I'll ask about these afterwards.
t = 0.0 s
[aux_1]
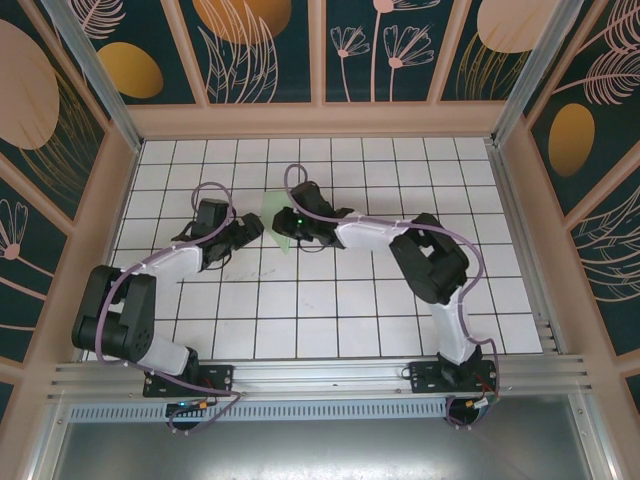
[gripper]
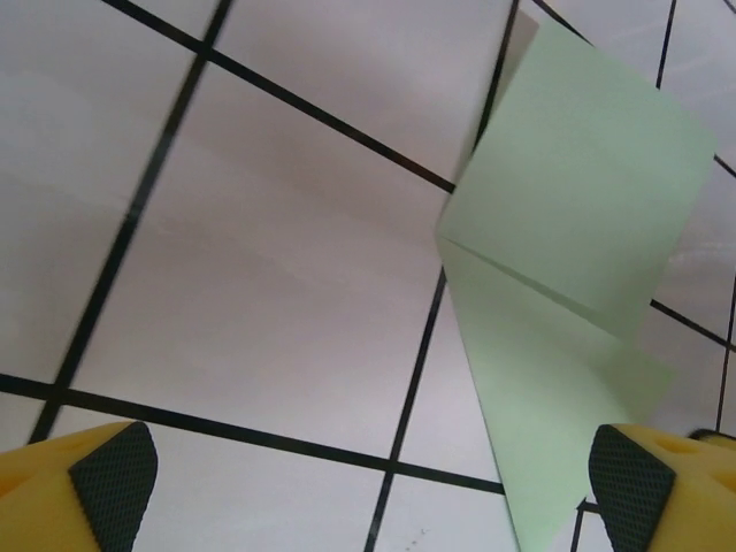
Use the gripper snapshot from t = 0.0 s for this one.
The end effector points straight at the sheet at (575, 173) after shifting 3.6in to the right and 1.0in up.
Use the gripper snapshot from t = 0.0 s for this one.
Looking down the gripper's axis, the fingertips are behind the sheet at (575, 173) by 5.2in.
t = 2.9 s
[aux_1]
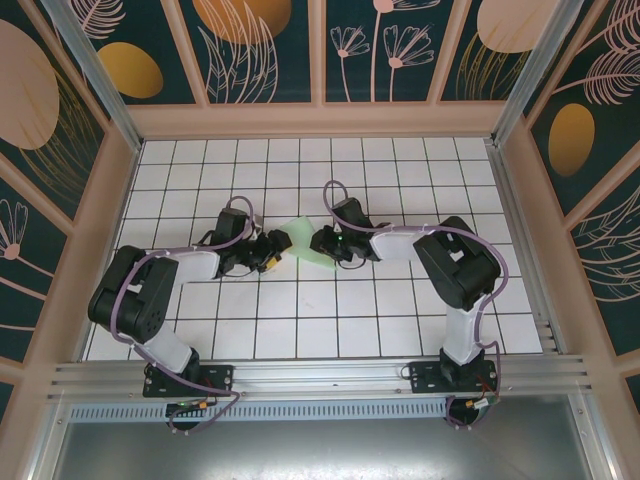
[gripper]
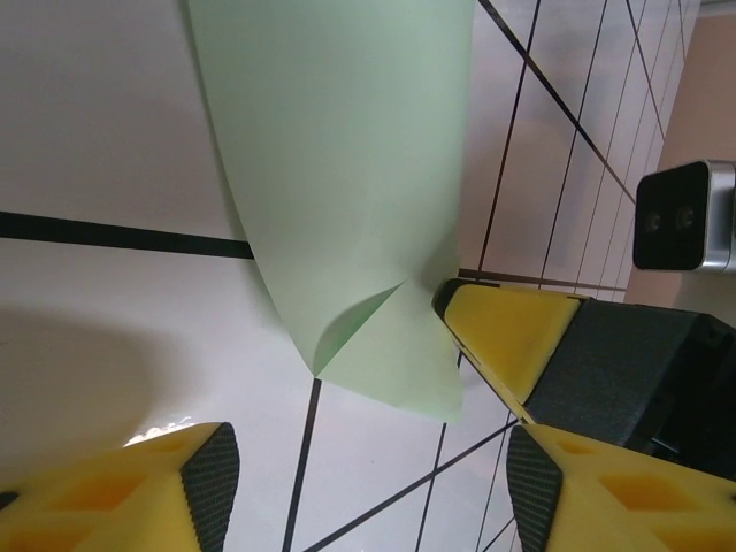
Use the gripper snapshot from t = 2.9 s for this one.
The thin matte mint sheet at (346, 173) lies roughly 2.9in from the fingertips.
